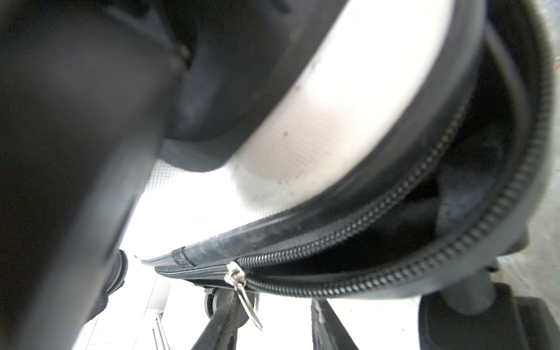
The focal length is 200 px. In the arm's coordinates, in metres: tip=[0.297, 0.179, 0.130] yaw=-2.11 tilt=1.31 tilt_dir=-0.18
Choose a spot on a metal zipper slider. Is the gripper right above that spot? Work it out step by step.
Metal zipper slider: pixel (234, 277)
Going straight down, the gripper lands at: (387, 319)
Error right in the picture ≈ -0.007 m
Error up in the picture ≈ 0.009 m
Picture right, in the arm's axes = (cos(yaw), sin(yaw)) = (cos(-2.11), sin(-2.11)) = (-0.513, -0.858)
Picture up, in the arm's axes = (-sin(yaw), cos(yaw)) = (0.858, -0.513)
Move = error right × picture right + error up × picture up = -0.007 × (-0.513, -0.858) + 0.009 × (0.858, -0.513) = (0.011, 0.001) m
Target = tip + move = (0.297, 0.179) + (0.011, 0.001) = (0.308, 0.180) m
Distance to move = √(0.011² + 0.001²) = 0.011 m
Lined up (within 0.02 m)? 0.011 < 0.02, so yes
